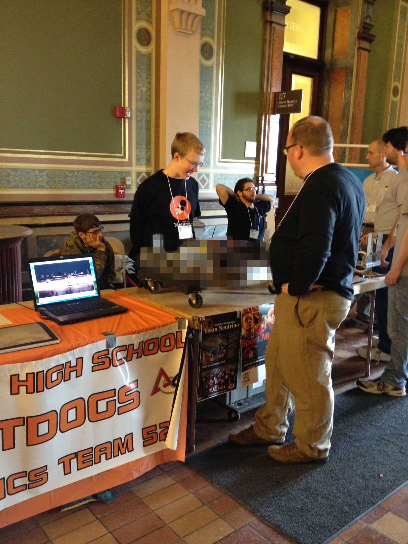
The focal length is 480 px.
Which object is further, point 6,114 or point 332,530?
point 6,114

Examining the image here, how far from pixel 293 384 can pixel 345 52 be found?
17.7 feet

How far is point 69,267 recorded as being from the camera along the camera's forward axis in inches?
79.6

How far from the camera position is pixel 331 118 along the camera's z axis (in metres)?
6.39

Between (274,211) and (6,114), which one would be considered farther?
(274,211)

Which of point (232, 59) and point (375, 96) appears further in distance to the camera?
point (375, 96)

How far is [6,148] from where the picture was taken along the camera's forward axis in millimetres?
3660

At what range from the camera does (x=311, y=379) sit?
204cm

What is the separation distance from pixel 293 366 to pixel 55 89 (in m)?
2.98

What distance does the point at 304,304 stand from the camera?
200 cm

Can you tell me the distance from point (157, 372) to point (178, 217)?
0.93 metres

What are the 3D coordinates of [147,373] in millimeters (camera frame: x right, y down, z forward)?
(-227, 409, 1932)

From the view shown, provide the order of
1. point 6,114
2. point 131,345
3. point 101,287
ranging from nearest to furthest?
point 131,345, point 101,287, point 6,114

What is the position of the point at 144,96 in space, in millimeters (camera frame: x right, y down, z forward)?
(-537, -1581, 4340)

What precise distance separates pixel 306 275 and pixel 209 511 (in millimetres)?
991

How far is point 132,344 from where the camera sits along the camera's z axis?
1.85 meters

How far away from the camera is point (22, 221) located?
3.77 meters

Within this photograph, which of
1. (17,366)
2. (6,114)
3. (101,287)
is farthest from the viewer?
(6,114)

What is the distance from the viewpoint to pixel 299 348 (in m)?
2.03

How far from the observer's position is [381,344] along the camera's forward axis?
356 cm

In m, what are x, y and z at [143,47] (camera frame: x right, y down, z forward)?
(-0.54, -1.99, 4.25)

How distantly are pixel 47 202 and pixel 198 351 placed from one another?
237 centimetres

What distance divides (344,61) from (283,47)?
1.05 meters
